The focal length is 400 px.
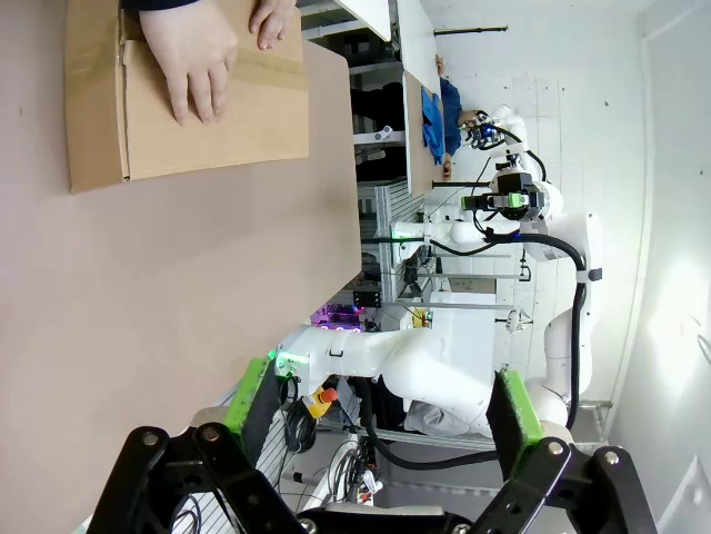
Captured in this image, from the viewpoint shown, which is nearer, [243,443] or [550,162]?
[243,443]

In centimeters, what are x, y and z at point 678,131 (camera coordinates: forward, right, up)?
(213.0, 234.6, 102.6)

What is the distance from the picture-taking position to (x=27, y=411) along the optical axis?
0.283 meters

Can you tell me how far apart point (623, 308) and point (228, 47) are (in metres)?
3.611

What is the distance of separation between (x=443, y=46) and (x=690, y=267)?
253.6cm

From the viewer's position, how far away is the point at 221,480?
80 millimetres

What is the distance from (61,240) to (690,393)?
10.143 feet

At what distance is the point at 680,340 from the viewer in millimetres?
2160

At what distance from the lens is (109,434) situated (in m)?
0.381

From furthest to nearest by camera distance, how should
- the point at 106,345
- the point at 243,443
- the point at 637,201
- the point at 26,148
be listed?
the point at 637,201
the point at 106,345
the point at 26,148
the point at 243,443

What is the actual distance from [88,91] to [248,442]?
14.18 inches

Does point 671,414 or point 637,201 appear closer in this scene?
point 671,414

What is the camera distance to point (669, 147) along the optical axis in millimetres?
2284

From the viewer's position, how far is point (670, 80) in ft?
6.883

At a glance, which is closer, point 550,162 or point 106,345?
point 106,345

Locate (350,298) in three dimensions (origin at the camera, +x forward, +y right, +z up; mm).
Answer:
(2290, -31, -146)

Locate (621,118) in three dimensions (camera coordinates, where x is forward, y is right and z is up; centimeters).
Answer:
(258.5, 213.8, 124.2)

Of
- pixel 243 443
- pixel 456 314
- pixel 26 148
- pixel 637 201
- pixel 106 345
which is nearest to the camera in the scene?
pixel 243 443

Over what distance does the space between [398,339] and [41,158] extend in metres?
0.796

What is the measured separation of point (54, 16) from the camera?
271mm

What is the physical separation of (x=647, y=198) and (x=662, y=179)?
0.850ft

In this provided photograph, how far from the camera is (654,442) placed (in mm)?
2261

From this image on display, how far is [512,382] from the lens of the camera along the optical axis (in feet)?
0.397
